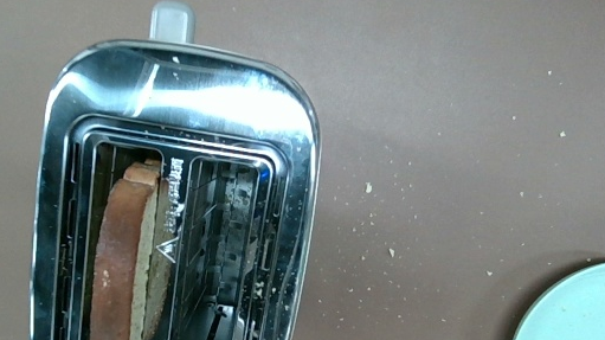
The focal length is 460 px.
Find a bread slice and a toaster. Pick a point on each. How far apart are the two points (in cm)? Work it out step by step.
Bread slice: at (127, 230), depth: about 21.2 cm
Toaster: at (221, 122), depth: about 23.8 cm
Offset across the image: about 7.0 cm
Depth offset = 23.8 - 21.2 = 2.6 cm
Total distance = sqrt(offset across the image^2 + depth offset^2) = sqrt(7.0^2 + 2.6^2) = 7.5 cm
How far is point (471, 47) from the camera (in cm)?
40.1
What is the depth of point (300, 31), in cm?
40.1
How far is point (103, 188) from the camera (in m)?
0.253
